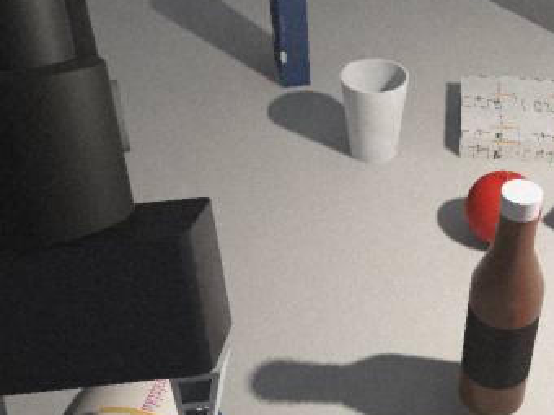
- the box at (289, 10) z-depth (cm): 110
- the cup at (373, 109) z-depth (cm): 96
- point (157, 117) z-depth (cm): 113
- point (386, 108) z-depth (cm): 96
- point (186, 153) z-depth (cm): 106
- point (458, 336) z-depth (cm): 80
- the box at (289, 10) to the cup at (373, 109) straight line (cm): 22
- point (77, 257) vs point (515, 38) farther: point (515, 38)
